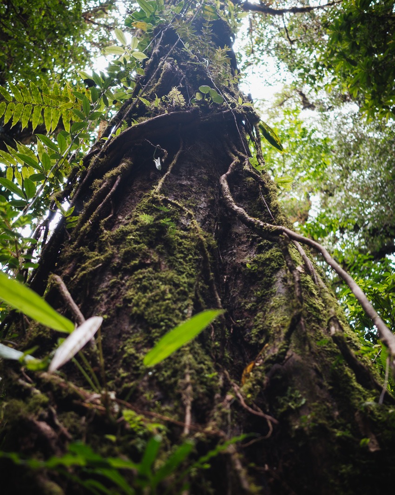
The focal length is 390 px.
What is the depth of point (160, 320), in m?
1.091
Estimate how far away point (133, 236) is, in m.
1.326
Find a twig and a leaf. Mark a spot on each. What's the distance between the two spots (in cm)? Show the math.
Twig: at (69, 299), depth ≈ 114.9 cm
Leaf: at (180, 336), depth ≈ 75.0 cm
Gap in the image plane ≈ 34.3 cm
Depth gap = 114.9 − 75.0 = 39.9 cm
Total distance = √(gap in the image plane² + depth gap²) = √(34.3² + 39.9²) = 52.6 cm
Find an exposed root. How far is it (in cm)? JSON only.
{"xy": [187, 401], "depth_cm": 92.1}
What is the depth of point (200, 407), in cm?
94.1
